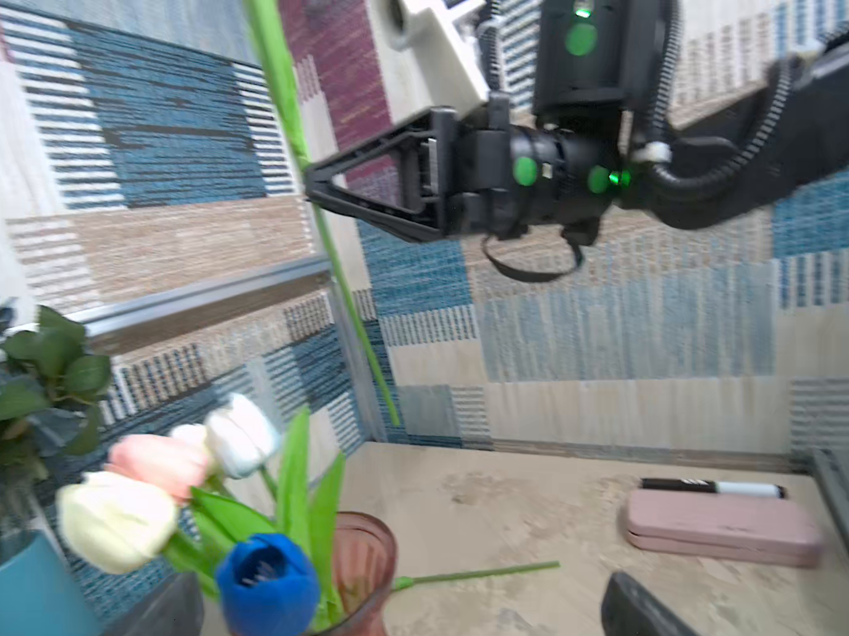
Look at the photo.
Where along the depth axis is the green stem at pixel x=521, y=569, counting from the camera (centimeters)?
Roughly 48.4 cm

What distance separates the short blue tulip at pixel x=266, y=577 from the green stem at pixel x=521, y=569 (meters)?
Roughly 0.425 m

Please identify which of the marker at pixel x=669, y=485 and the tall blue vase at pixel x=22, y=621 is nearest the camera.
The tall blue vase

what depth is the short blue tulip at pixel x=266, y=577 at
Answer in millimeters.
Roughly 139 mm

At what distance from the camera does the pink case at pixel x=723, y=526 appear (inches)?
Roughly 17.1 in

